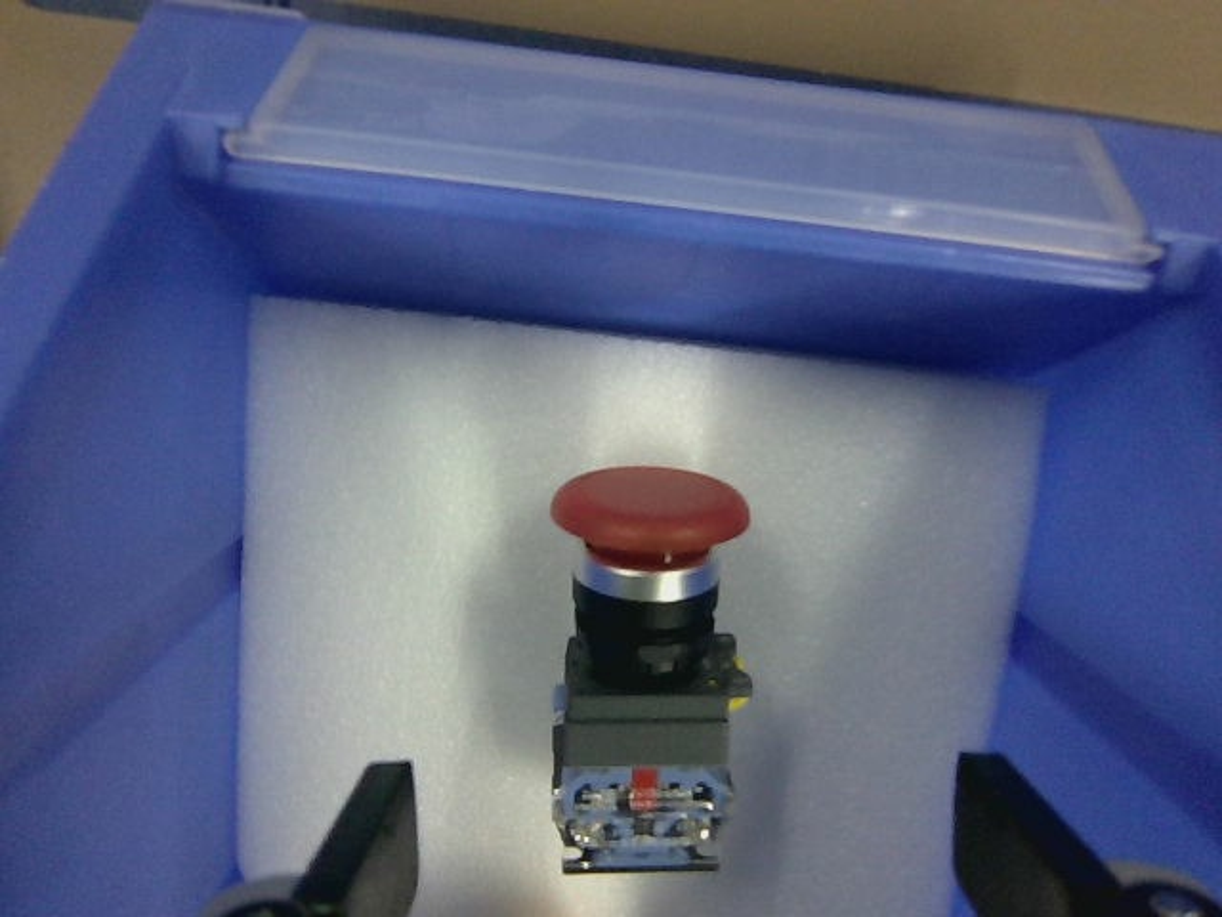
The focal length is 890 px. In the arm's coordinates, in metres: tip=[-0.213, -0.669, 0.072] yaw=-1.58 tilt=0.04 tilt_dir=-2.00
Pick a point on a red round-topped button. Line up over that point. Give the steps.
Red round-topped button: pixel (642, 516)
Going straight down, the gripper lands at: (673, 749)
Error right in the image ≈ -0.004 m
Error up in the image ≈ 0.046 m
Image right, in the arm's axes = (cos(yaw), sin(yaw)) = (cos(-1.58), sin(-1.58)) = (-0.009, -1.000)
Image up, in the arm's axes = (-sin(yaw), cos(yaw)) = (1.000, -0.009)
Move = error right × image right + error up × image up = -0.004 × (-0.009, -1.000) + 0.046 × (1.000, -0.009) = (0.046, 0.004) m
Goal = tip + move = (-0.213, -0.669) + (0.046, 0.004) = (-0.167, -0.665) m
Distance to move = √(0.046² + 0.004²) = 0.046 m
Lined up before moving (within 0.02 m)? 0.046 ≥ 0.02, so no
